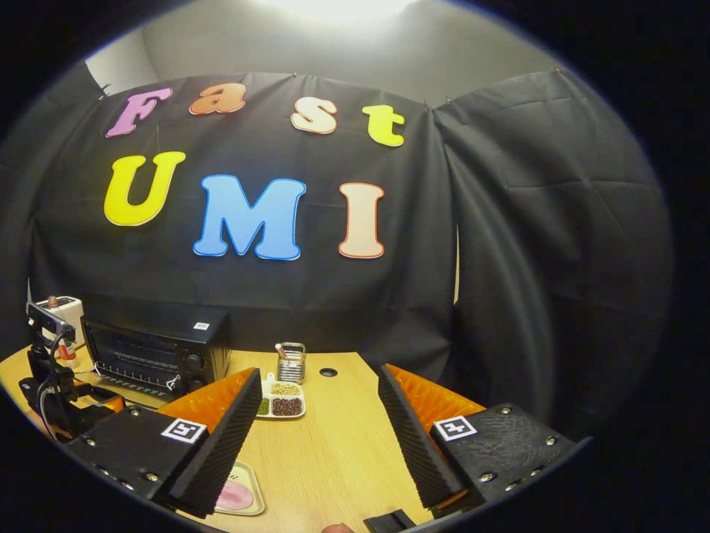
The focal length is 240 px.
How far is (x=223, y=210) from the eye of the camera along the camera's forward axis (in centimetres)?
60.1

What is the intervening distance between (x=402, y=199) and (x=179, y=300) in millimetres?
850

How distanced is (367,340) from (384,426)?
0.40 m

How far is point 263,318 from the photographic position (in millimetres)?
644

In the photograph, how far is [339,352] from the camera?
733 millimetres

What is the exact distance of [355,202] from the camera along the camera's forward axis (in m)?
0.78

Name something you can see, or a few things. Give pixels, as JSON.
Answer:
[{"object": "shallow cream tray", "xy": [252, 500]}]

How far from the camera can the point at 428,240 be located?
86.7cm

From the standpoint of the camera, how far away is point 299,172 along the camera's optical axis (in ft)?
2.32

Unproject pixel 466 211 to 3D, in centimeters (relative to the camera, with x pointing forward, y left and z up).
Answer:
(86.8, -46.0, 25.1)

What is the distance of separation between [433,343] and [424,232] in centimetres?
47.1

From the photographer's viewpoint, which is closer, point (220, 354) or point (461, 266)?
point (220, 354)

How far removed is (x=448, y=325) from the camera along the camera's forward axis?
0.86m

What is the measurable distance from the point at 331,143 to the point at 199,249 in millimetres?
626

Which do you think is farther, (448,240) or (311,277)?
(448,240)

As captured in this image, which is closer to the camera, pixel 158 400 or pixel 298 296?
pixel 158 400

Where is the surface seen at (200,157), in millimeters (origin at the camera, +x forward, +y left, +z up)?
(571, 484, 415)

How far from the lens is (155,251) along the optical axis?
1.683 ft
